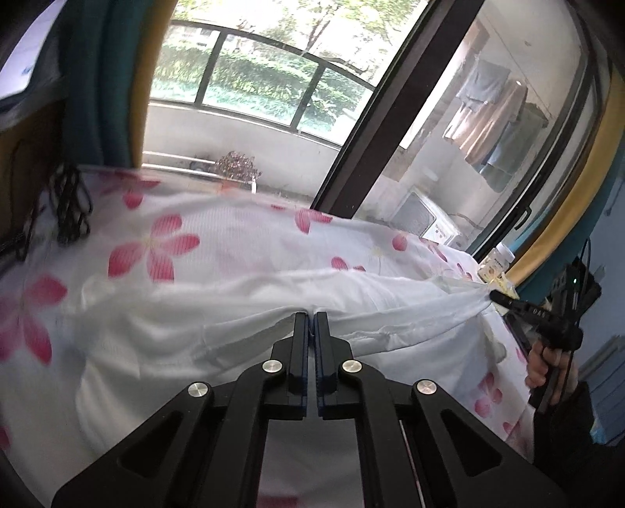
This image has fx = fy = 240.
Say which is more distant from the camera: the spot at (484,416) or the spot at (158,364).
spot at (484,416)
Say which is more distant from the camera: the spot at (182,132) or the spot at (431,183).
spot at (431,183)
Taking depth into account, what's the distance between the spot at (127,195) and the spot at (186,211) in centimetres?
8.4
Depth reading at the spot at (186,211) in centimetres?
25.9
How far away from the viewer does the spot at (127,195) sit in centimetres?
22.5
